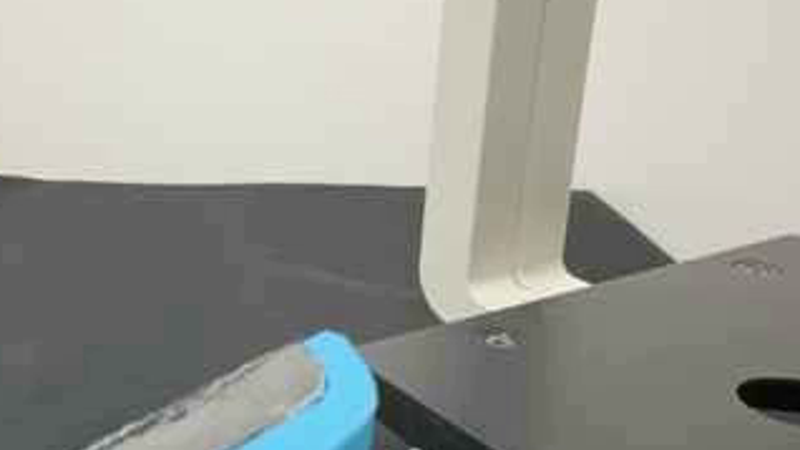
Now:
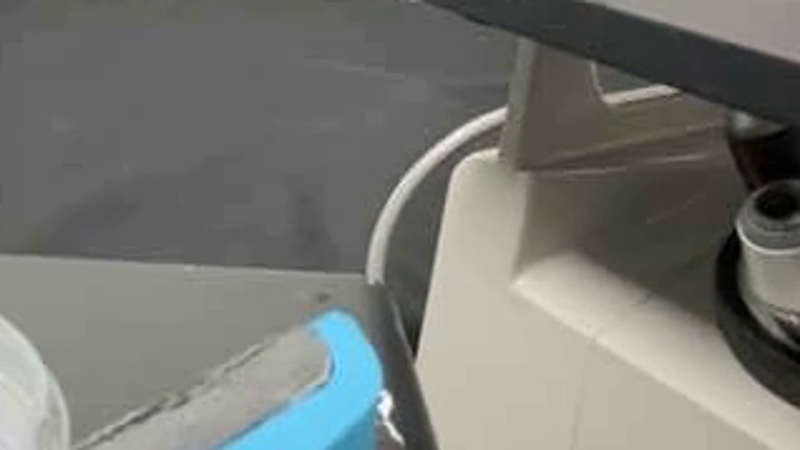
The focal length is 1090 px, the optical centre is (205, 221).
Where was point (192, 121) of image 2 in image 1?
[160, 350]
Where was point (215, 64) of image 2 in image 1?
[183, 276]
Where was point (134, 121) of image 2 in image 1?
[101, 352]
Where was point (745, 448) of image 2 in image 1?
out of view
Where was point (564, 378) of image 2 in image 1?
out of view
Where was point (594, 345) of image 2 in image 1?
out of view
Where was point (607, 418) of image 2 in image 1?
out of view
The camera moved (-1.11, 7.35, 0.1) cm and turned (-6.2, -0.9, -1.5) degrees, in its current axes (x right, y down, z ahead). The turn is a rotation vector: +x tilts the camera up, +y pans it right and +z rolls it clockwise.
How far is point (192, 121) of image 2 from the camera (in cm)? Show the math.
Same point in image 1: (160, 350)
Lens distortion: small
Without the rotation = (160, 350) rotated by (6.2, 0.9, 1.5) degrees = (176, 230)
Parallax in y = 230 - 121 = 109 px
Pixels from centre = 230 - 221 = 9 px
Depth = (focal length * move down - pixels from centre * move ahead) / parallax = (1090 * 7.35 - 9 * 0.1) / 109 = (8011.5 - 0.9) / 109 = 8010.6 / 109 = 73.5 cm
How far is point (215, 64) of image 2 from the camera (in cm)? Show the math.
Same point in image 1: (183, 276)
Lens distortion: small
Without the rotation = (183, 276) rotated by (6.2, 0.9, 1.5) degrees = (200, 158)
Parallax in y = 158 - 64 = 94 px
Pixels from centre = 158 - 221 = -63 px
Depth = (focal length * move down - pixels from centre * move ahead) / parallax = (1090 * 7.35 - (-63) * 0.1) / 94 = (8011.5 - (-6.3)) / 94 = 8017.8 / 94 = 85.3 cm
